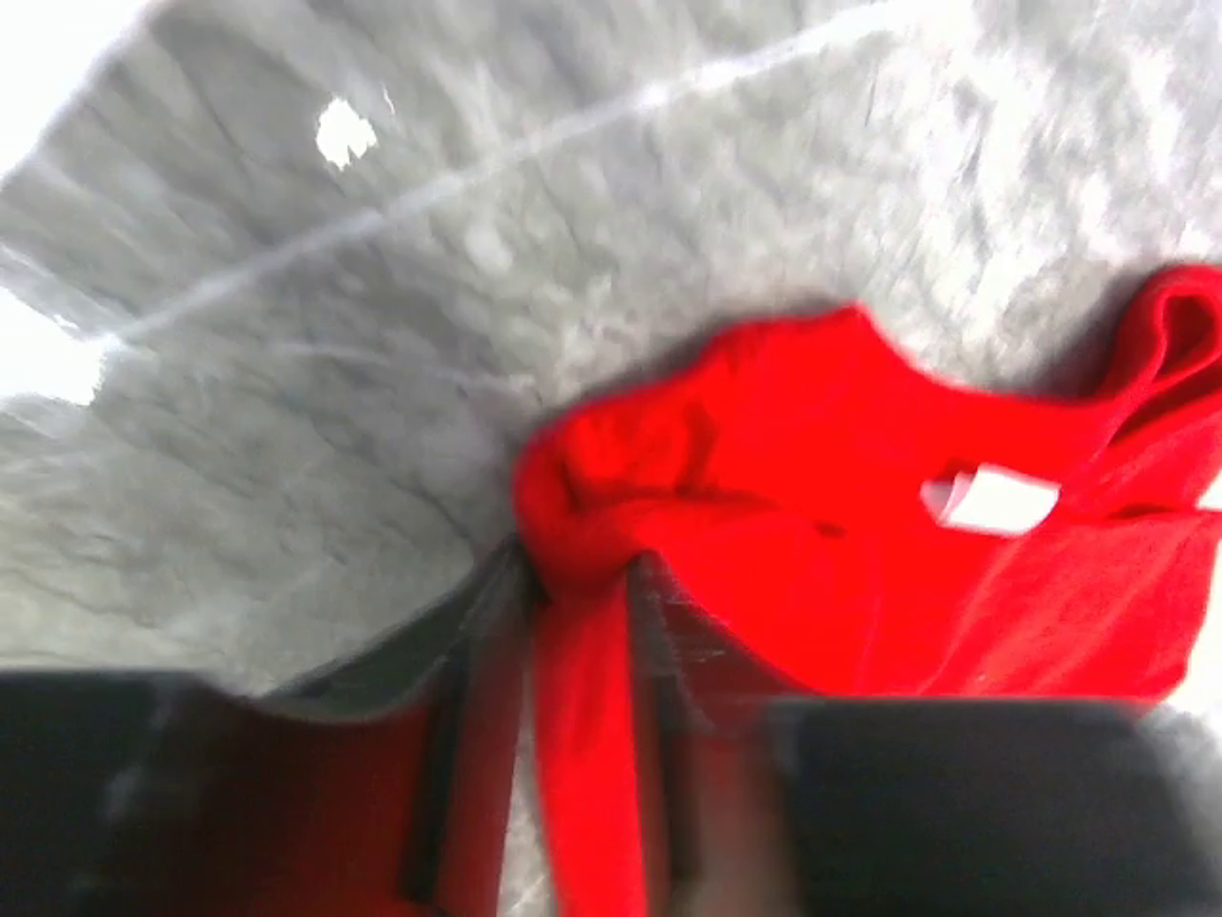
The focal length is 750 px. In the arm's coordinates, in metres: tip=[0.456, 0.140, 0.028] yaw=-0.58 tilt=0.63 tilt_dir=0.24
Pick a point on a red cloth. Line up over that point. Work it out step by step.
Red cloth: pixel (770, 467)
Where the gripper would land: (576, 549)
Error right in the picture ≈ 0.049 m
Error up in the picture ≈ 0.007 m
Picture right, in the arm's axes = (cos(yaw), sin(yaw)) = (cos(-0.58), sin(-0.58)) = (0.836, -0.548)
Picture up, in the arm's axes = (-sin(yaw), cos(yaw)) = (0.548, 0.836)
Move = error right × picture right + error up × picture up = 0.049 × (0.836, -0.548) + 0.007 × (0.548, 0.836) = (0.045, -0.021) m
Target = tip + move = (0.456, 0.140) + (0.045, -0.021) = (0.501, 0.119) m
Distance to move = √(0.045² + (-0.021)²) = 0.050 m
Lined up before moving (within 0.02 m)? 0.050 ≥ 0.02, so no
